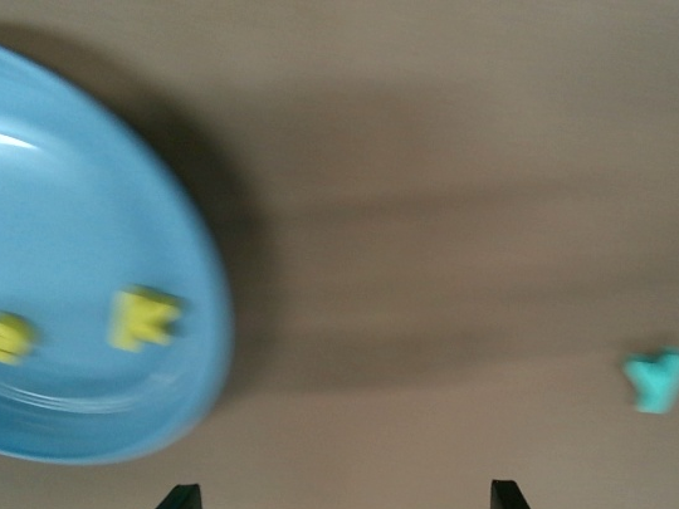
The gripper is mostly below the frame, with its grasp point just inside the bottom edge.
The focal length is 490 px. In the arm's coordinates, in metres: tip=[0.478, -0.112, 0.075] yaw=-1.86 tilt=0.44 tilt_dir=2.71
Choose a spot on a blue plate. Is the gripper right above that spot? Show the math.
Blue plate: pixel (88, 202)
Going straight down, the gripper lands at: (369, 349)
Error right in the picture ≈ -0.114 m
Error up in the picture ≈ 0.075 m
Picture right, in the arm's axes = (cos(yaw), sin(yaw)) = (cos(-1.86), sin(-1.86)) = (-0.285, -0.958)
Picture up, in the arm's axes = (-sin(yaw), cos(yaw)) = (0.958, -0.285)
Move = error right × picture right + error up × picture up = -0.114 × (-0.285, -0.958) + 0.075 × (0.958, -0.285) = (0.104, 0.088) m
Target = tip + move = (0.478, -0.112) + (0.104, 0.088) = (0.582, -0.024) m
Length of the move = √(0.104² + 0.088²) = 0.136 m
Lined up (within 0.02 m)? 0.136 ≥ 0.02, so no
